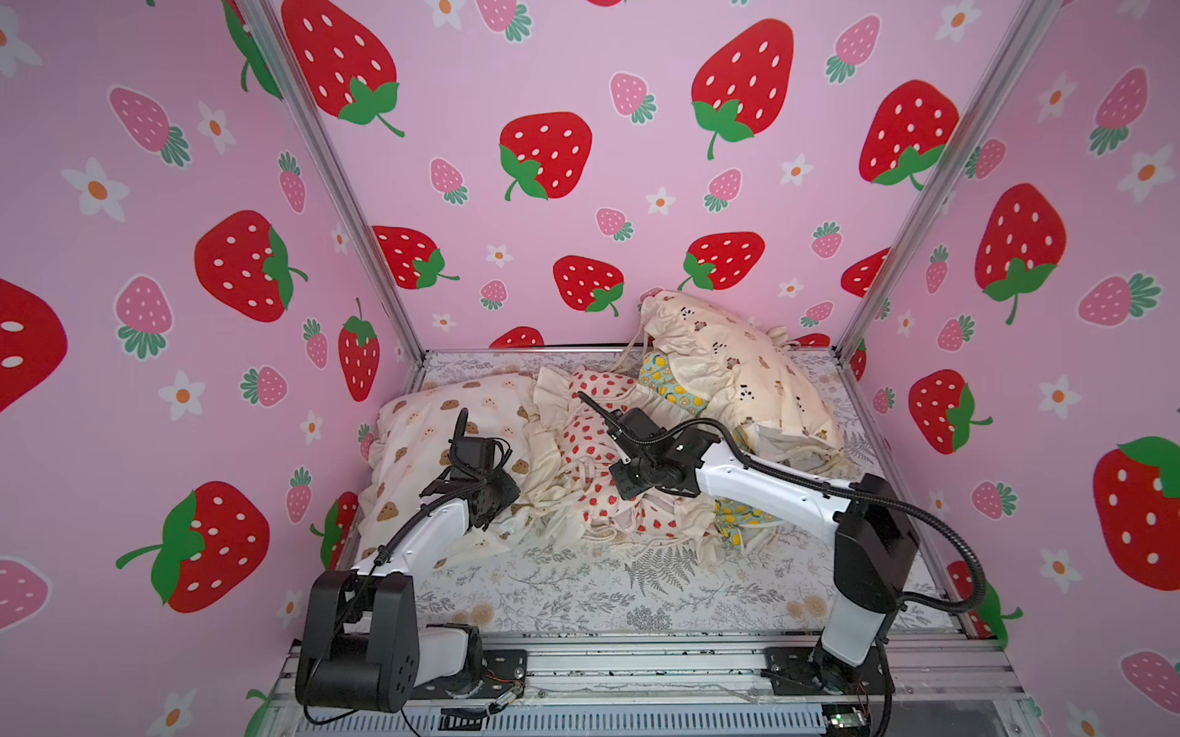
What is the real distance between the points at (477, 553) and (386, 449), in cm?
30.0
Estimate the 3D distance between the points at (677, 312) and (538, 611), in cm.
69.5
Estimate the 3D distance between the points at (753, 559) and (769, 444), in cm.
22.9
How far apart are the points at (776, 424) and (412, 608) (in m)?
0.667
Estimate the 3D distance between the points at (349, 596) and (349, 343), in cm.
65.5
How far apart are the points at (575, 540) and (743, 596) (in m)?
0.334
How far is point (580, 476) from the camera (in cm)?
87.8
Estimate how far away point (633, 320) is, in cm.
121.2
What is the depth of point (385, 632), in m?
0.423
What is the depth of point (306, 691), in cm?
41.6
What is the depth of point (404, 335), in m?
1.187
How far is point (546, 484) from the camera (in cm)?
90.6
